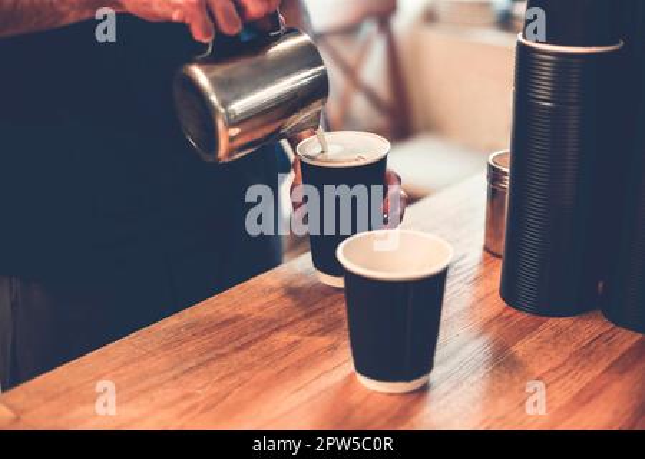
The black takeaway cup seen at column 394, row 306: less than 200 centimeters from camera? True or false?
true
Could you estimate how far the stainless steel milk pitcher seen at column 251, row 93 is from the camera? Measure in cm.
96.9 centimeters
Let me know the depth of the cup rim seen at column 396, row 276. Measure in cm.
89.0 centimeters
